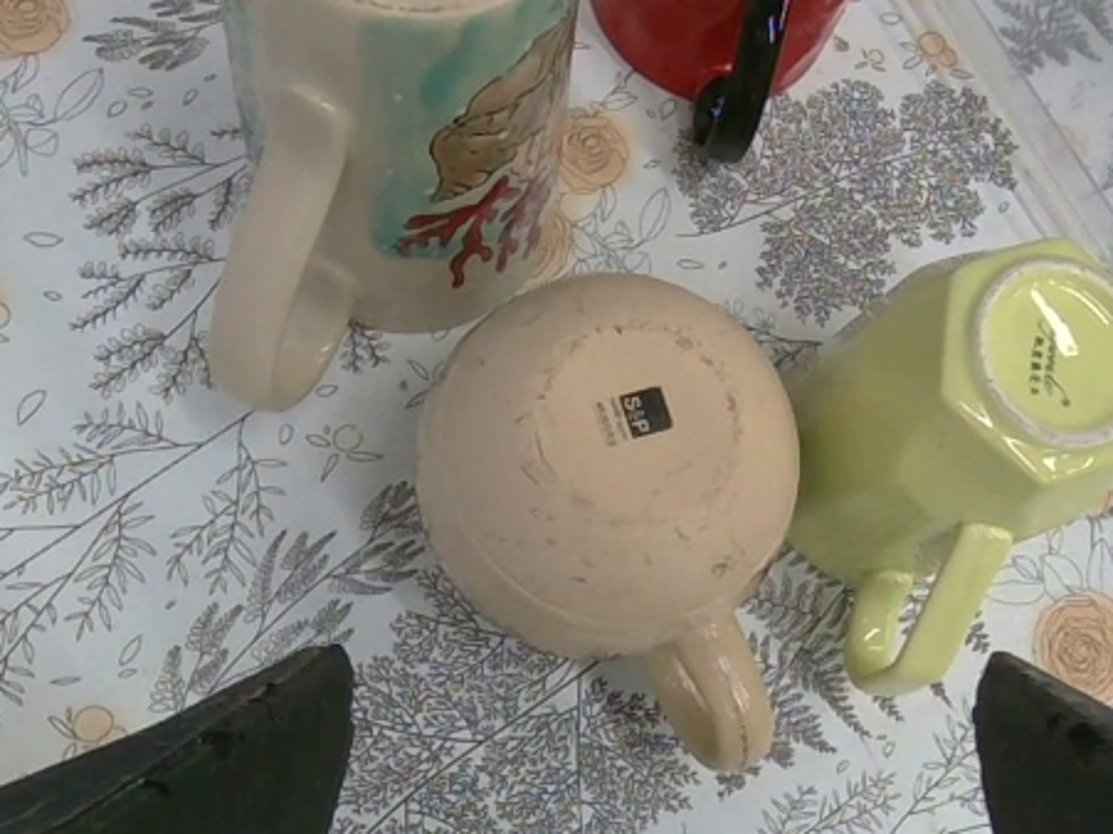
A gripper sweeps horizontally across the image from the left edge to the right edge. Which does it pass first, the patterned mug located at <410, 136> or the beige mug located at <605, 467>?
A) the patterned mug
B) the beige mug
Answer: A
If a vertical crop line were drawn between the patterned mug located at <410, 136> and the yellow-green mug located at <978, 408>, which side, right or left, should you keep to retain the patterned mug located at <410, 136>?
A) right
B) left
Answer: B
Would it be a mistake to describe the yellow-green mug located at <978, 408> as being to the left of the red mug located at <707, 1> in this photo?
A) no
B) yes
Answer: B
